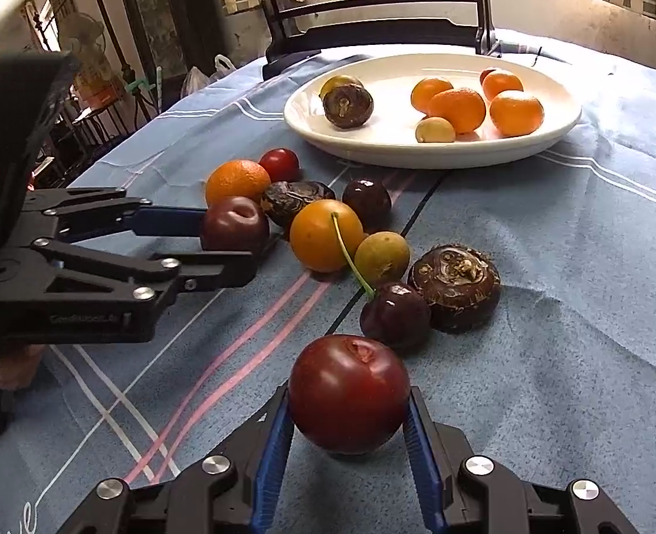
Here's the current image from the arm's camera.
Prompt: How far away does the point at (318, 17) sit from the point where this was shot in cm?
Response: 119.9

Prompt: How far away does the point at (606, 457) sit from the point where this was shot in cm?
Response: 8.8

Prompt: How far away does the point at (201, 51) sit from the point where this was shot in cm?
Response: 138.7

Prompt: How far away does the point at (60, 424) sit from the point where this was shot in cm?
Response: 14.9

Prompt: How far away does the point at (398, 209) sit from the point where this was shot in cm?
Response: 21.7

